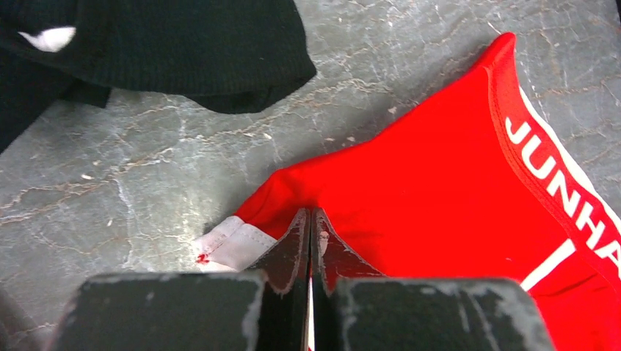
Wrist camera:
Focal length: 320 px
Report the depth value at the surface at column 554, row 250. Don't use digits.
one hundred sixty-five millimetres
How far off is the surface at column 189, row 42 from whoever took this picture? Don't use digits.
one hundred ten millimetres
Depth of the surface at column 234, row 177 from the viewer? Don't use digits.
one hundred forty-eight millimetres
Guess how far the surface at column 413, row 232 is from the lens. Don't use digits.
one hundred fifty-seven millimetres
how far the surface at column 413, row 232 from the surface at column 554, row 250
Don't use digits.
eighty millimetres
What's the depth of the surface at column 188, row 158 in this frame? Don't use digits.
one hundred forty-four millimetres
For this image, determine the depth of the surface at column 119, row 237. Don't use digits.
one hundred forty millimetres
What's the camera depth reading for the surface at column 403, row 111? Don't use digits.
one hundred sixty-one millimetres
